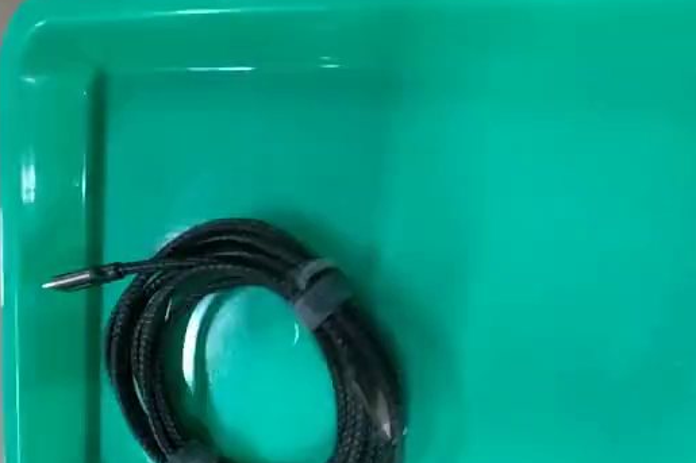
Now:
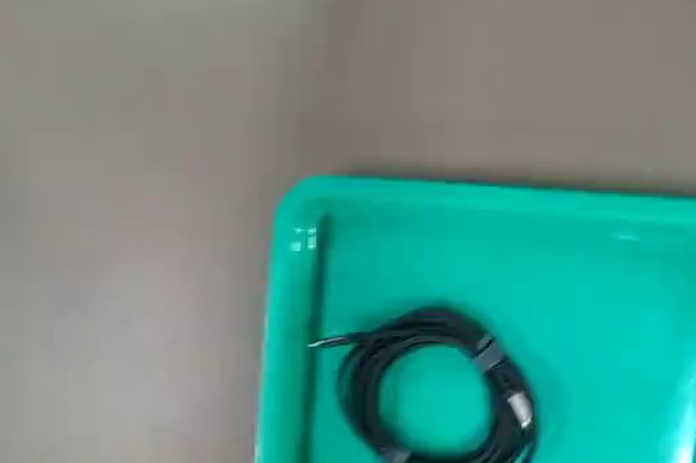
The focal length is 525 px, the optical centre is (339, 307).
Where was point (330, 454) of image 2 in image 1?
[123, 454]
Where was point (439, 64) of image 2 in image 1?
out of view
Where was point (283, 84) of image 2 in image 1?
out of view
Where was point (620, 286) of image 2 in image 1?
[573, 167]
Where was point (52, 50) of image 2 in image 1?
out of view
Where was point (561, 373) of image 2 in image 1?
[460, 338]
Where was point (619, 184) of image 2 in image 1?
out of view
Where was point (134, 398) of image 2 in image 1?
out of view
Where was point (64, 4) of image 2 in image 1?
out of view
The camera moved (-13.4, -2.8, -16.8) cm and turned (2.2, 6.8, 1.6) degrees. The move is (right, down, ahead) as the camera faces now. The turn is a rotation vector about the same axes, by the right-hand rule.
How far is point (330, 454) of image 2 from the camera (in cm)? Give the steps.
Same point in image 1: (123, 454)
Lens distortion: small
With the camera's turn undone = (123, 454) rotated by (-2.2, -6.8, -1.6) degrees = (48, 493)
Disparity in x = 48 - 330 = -282 px
Pixels from centre = 48 - 339 = -291 px
Depth = (focal length * move right - pixels from centre * move ahead) / disparity = (525 * (-13.4) - (-291) * (-16.8)) / (-282) = (-7035 - 4888.8) / (-282) = -11923.8 / (-282) = 42.3 cm
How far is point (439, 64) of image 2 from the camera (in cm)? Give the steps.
Same point in image 1: out of view, so can't triangulate
Depth: about 36.7 cm
